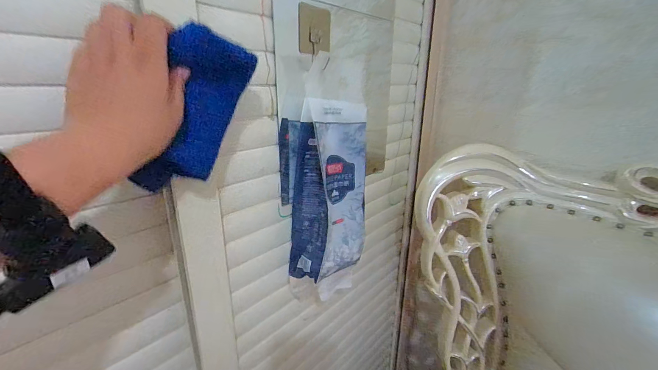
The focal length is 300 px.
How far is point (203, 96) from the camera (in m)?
0.30
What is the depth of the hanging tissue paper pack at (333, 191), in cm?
50.1
